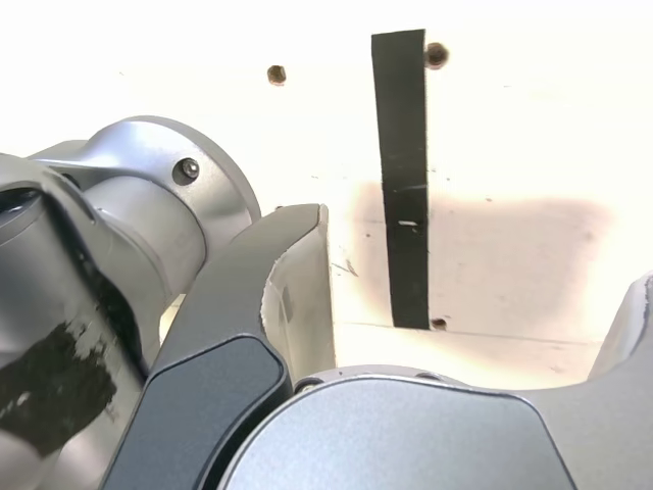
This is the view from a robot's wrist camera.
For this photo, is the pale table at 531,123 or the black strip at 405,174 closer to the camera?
pale table
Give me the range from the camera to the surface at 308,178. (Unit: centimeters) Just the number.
18.9
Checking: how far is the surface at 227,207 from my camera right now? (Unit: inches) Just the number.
7.6
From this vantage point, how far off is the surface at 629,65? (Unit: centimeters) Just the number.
13.4
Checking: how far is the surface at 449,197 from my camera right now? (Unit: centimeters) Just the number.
17.6
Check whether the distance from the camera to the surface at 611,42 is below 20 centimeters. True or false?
True
